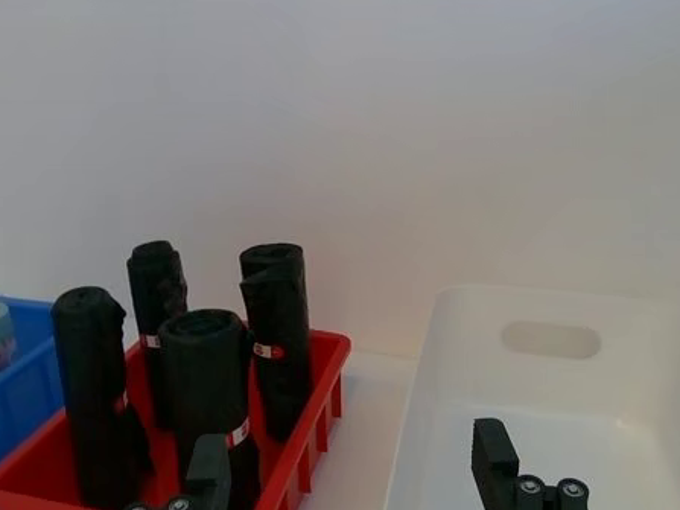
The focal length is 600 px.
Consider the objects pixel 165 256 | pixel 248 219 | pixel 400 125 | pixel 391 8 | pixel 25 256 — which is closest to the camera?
pixel 165 256

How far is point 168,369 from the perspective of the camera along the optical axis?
342 mm

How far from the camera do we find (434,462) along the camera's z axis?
18.25 inches

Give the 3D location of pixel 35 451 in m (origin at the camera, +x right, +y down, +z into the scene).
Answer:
(-0.198, 0.128, 0.385)

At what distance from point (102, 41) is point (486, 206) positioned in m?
0.402

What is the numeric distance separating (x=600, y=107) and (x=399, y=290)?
0.243 m

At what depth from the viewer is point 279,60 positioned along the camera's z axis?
1.778 ft

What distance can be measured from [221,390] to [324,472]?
0.160 meters

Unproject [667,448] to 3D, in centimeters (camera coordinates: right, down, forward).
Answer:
(25.0, 14.8, 45.5)

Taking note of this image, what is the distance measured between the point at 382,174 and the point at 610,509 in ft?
1.067

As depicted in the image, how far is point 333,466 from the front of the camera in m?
0.469

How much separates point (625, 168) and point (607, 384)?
180mm

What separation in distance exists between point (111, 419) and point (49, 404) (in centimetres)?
16.8

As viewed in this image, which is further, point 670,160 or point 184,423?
point 670,160

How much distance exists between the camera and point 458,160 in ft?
1.737

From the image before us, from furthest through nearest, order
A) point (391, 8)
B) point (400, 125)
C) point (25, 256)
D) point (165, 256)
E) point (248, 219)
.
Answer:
point (25, 256) → point (248, 219) → point (400, 125) → point (391, 8) → point (165, 256)

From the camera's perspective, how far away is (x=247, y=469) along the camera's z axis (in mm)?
376

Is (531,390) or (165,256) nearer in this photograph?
(165,256)

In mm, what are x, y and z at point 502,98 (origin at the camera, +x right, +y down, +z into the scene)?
(136, -131, 501)

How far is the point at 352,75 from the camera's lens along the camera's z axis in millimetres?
529

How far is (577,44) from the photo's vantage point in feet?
1.543

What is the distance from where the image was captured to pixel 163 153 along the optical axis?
61.0 cm
